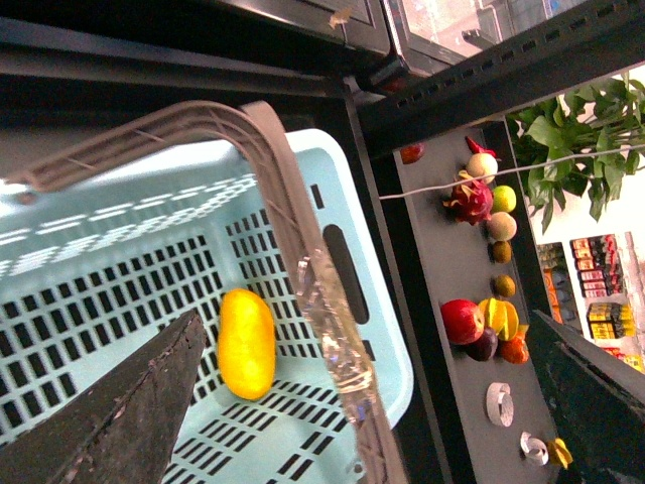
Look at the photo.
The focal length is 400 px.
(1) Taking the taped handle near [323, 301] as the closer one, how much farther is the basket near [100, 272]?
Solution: Approx. 22.9 centimeters
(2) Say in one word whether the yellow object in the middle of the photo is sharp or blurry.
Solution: Sharp
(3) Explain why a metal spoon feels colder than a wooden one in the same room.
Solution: Metal conducts heat away from your hand faster than wood does.
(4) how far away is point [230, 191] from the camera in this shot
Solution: Approx. 38.6 centimeters
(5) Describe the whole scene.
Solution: A pale blue-green plastic basket with slotted sides and a brown handle holds a smooth yellow, oval object. Beside it is a dark grey surface with a scattering of colourful fruit-like items, and there are green leaves and brightly coloured items in the background. Dark parts, probably of the gripper, show at the edges of the view.
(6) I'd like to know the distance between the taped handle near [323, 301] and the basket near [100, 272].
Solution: Approx. 31.8 centimeters
